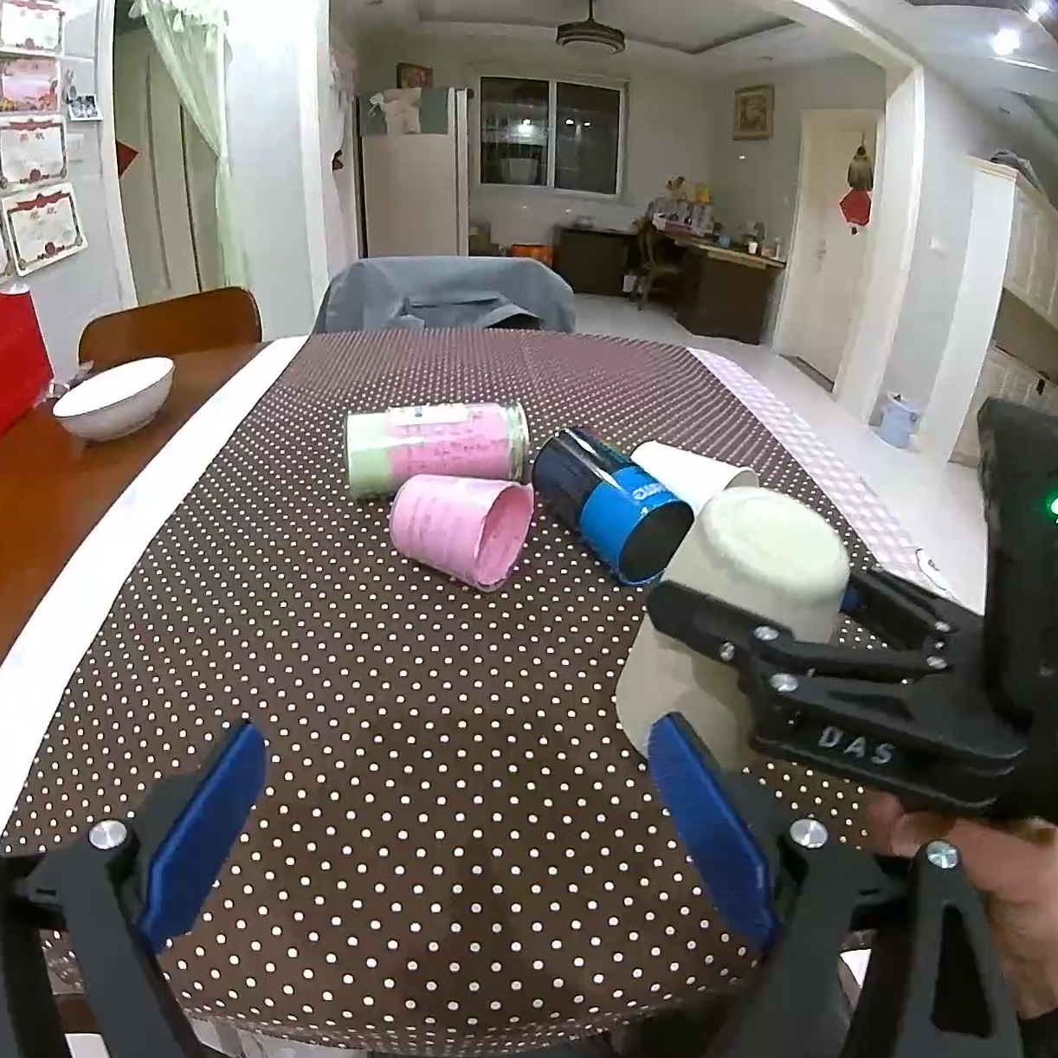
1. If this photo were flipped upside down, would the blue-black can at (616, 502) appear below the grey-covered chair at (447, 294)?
No
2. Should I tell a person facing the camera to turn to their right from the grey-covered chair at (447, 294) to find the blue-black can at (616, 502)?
No
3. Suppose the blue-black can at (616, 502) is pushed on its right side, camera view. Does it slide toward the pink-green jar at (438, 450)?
Yes
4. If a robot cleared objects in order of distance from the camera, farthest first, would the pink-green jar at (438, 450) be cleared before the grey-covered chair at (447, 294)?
No
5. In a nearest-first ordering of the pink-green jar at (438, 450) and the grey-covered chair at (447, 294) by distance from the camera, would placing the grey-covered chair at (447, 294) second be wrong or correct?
Correct
